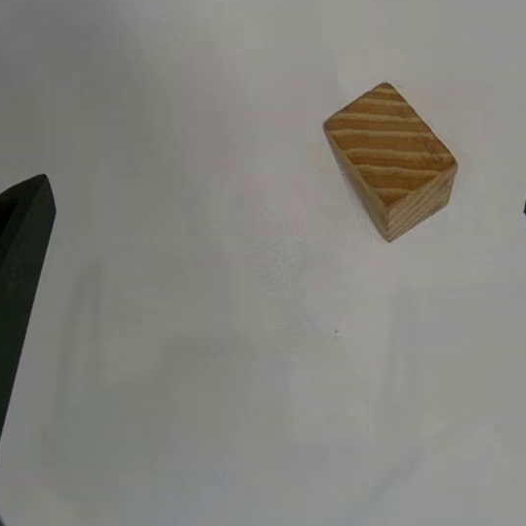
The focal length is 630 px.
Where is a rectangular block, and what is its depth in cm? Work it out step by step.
Pixel: (397, 162)
Edge pixels: (354, 100), (430, 214)
Size in the image = sqrt((430 - 354)^2 + (214 - 100)^2) = 137 px
Real size: about 4.4 cm
Depth = focal length * real size / size in the image = 630 * 4.4 / 137 = 20.2 cm
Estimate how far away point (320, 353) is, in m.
0.224
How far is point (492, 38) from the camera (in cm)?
20.4
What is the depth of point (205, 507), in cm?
23.2
